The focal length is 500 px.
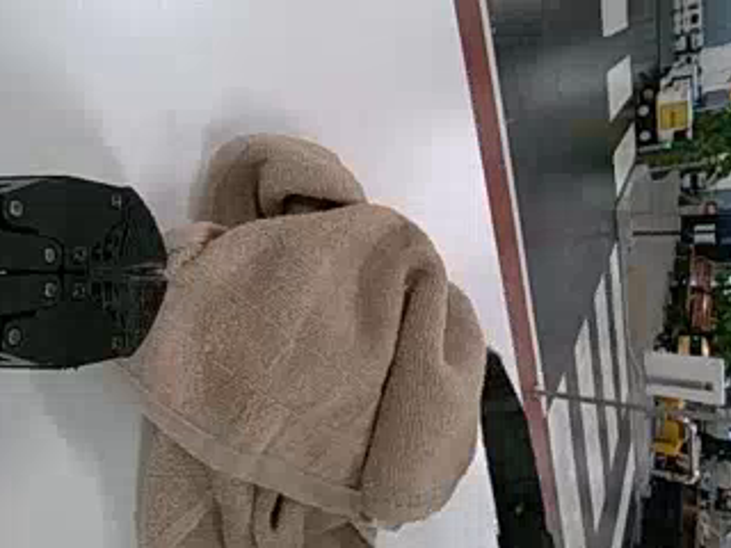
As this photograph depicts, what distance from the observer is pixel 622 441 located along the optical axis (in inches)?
255.32

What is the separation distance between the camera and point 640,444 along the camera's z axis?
7.451 metres

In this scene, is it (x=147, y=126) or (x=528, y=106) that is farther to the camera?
(x=528, y=106)

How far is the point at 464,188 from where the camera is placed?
531 millimetres

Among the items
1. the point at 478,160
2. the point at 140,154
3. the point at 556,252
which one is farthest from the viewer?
the point at 556,252

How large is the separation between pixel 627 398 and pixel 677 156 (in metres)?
3.655

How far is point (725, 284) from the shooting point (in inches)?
442.16

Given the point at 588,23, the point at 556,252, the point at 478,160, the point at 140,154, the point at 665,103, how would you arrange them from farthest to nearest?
the point at 665,103
the point at 588,23
the point at 556,252
the point at 478,160
the point at 140,154

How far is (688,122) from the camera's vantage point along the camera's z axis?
24.129 ft

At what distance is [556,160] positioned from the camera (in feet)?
13.170

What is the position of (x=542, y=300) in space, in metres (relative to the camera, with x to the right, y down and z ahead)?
(1.271, 0.190, 3.663)

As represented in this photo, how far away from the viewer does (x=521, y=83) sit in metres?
3.300

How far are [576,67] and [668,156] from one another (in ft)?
12.777

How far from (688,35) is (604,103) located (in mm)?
8987

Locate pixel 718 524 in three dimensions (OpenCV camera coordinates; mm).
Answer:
(5964, 4247, 8766)

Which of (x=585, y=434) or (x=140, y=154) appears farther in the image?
(x=585, y=434)

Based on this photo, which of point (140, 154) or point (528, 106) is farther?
point (528, 106)

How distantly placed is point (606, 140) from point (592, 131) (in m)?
0.749

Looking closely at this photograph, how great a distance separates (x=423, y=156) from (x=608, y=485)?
6.420 metres

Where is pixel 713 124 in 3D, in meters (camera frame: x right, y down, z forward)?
(5.353, -2.309, 7.931)

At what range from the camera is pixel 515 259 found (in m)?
3.162

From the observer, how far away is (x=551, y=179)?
3.885 metres

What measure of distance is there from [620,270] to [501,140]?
4.103 m
